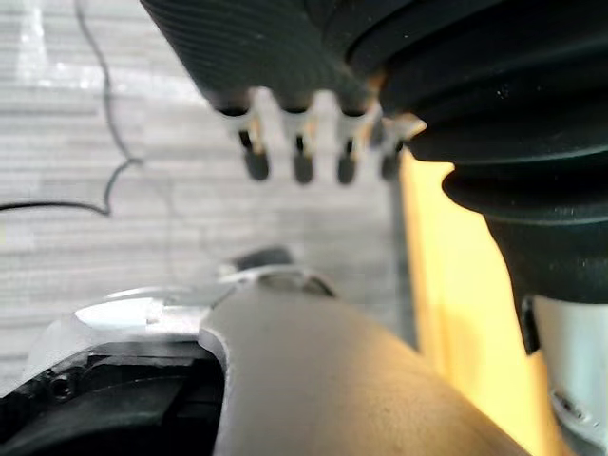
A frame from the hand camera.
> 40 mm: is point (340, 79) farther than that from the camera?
yes
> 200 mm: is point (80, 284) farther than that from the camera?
yes
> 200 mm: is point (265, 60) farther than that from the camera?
no
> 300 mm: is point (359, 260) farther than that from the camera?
yes
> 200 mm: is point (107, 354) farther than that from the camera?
no
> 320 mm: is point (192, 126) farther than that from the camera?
yes
